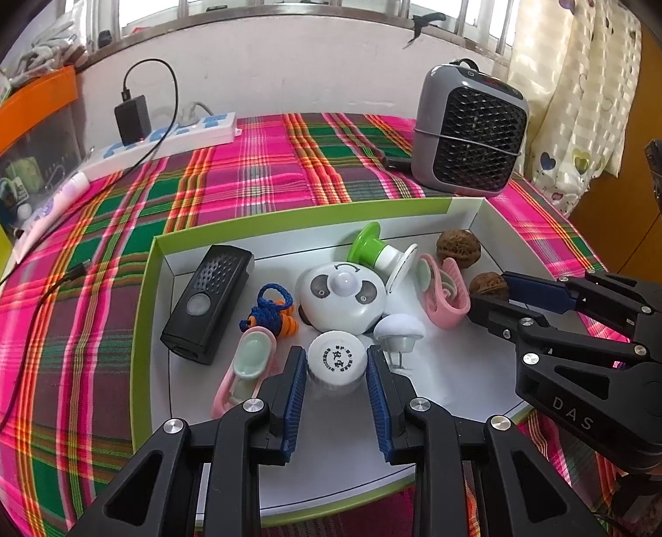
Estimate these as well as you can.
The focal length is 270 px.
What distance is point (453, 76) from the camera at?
Somewhere near 6.6 in.

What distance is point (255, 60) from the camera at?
Somewhere near 14.3 in.

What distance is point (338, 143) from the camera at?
Somewhere near 12.5 in.

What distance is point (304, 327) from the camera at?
Somewhere near 5.5 in.

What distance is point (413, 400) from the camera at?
Somewhere near 3.0 in.

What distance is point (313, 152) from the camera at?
Somewhere near 11.5 in.

